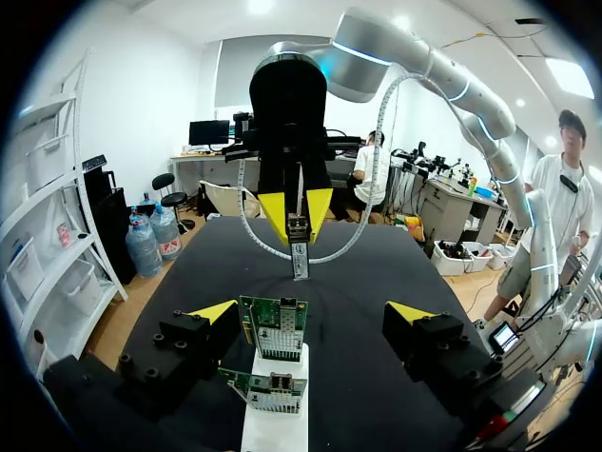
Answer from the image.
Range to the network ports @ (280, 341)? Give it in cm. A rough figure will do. 20 cm.
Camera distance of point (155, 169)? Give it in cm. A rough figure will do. 190 cm.
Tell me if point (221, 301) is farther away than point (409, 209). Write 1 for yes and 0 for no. 0
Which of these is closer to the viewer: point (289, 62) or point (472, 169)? Point (289, 62).
